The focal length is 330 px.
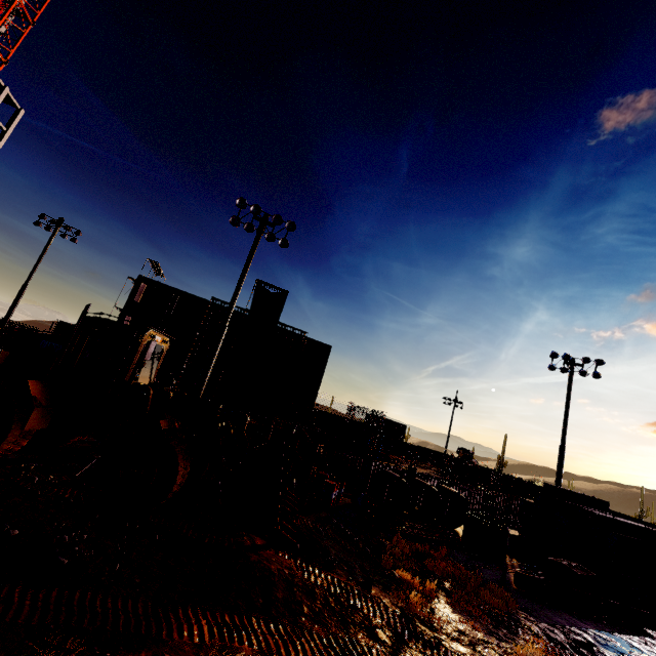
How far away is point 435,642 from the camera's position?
21.0 ft

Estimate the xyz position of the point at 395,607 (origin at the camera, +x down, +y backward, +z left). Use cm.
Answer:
(598, -702, -144)

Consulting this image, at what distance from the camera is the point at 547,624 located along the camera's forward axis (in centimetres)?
870

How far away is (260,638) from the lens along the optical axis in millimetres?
5086

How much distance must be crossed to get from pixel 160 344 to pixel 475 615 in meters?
11.3

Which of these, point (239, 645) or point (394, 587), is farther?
point (394, 587)

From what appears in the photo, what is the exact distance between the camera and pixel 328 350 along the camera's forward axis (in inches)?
1699

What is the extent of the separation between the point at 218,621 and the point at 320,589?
2.44m

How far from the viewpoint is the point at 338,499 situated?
47.7ft

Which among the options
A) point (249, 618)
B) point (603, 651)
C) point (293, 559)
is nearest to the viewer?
point (249, 618)

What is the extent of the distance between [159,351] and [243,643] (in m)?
8.24

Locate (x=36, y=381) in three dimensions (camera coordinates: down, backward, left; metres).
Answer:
(1.37, -8.38, 7.45)

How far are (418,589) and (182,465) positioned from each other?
676 centimetres

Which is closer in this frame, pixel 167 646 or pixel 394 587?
pixel 167 646

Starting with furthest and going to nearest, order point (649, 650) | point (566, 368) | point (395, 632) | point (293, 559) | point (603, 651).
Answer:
point (566, 368) > point (649, 650) > point (603, 651) > point (293, 559) > point (395, 632)

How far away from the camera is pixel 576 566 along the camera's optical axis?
12.1 metres

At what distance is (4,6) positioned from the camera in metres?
29.0

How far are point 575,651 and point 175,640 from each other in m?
9.22

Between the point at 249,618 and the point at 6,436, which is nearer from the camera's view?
the point at 249,618

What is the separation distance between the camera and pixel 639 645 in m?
9.25

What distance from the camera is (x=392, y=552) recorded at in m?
10.2

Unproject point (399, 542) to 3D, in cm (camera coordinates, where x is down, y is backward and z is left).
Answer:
(737, -1125, -244)

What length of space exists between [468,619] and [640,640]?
659cm
